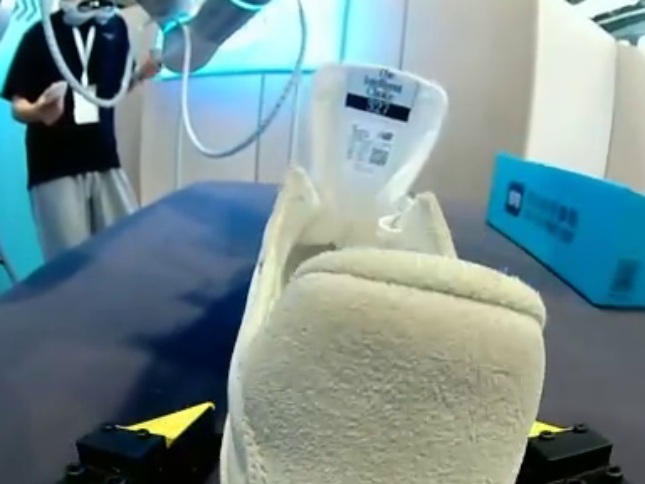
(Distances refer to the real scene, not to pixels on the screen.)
**Question:** Distance from the spot at (x=487, y=9) to the spot at (x=256, y=98)? Tell me briefly.
**Answer:** 1.284 m or so.

**Question:** What's the spatial distance between the spot at (x=46, y=367) and the spot at (x=370, y=439)? Tell me briefly.
**Answer:** Around 0.235 m.

**Question:** How far off is the spot at (x=335, y=142) from whoever took this picture? Tell me briefly.
**Answer:** Its depth is about 0.186 m.

